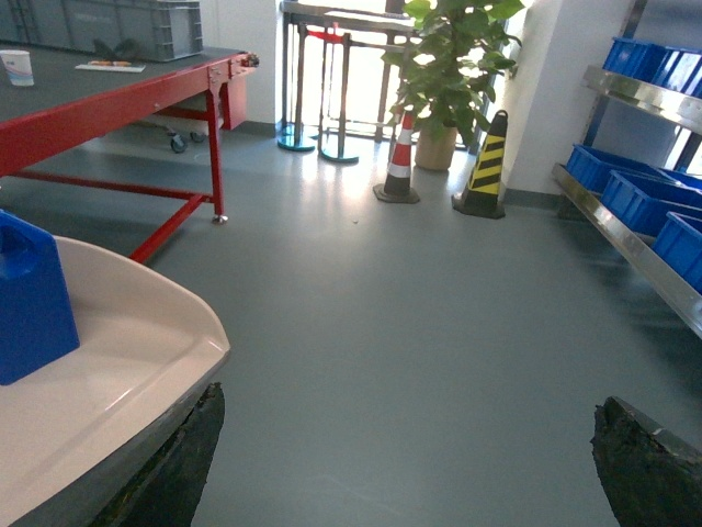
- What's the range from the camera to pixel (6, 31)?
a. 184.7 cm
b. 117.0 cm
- a. 184.7 cm
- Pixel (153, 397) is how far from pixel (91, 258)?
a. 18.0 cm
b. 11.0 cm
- b. 11.0 cm
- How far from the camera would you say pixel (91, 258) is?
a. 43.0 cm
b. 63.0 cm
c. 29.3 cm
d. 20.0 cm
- c. 29.3 cm
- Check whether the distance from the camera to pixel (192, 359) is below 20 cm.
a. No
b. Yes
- a. No
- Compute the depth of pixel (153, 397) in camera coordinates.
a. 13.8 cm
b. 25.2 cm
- b. 25.2 cm
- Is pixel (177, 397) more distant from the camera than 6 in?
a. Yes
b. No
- a. Yes
